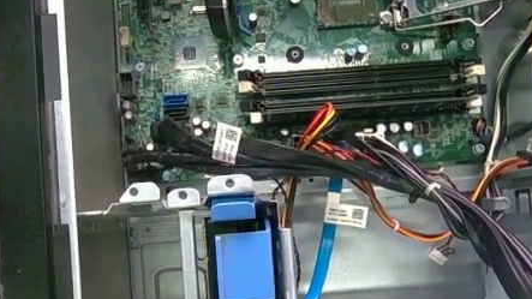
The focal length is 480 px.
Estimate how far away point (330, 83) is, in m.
0.314
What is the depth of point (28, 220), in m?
0.163
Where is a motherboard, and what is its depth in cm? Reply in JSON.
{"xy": [264, 11], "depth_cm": 32.5}
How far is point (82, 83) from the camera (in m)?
0.231
